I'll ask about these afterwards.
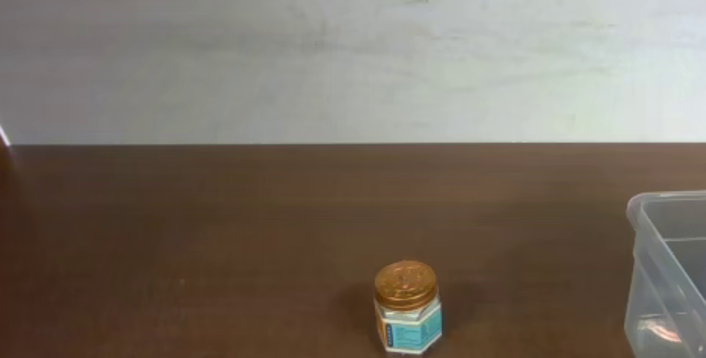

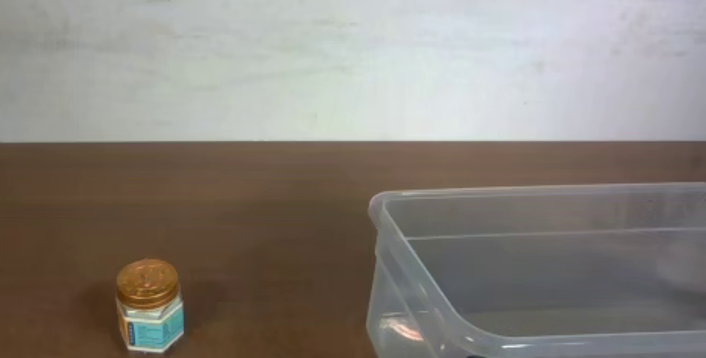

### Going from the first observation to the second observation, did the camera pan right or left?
right

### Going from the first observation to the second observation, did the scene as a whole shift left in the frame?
yes

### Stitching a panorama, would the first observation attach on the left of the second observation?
yes

